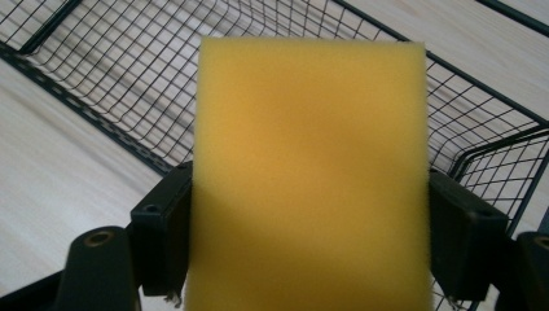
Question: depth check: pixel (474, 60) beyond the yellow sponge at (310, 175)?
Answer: Yes.

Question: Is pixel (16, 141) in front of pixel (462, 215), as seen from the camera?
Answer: No.

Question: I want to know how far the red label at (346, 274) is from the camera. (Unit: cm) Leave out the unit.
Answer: Not in view.

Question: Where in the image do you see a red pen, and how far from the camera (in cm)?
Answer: Not in view.

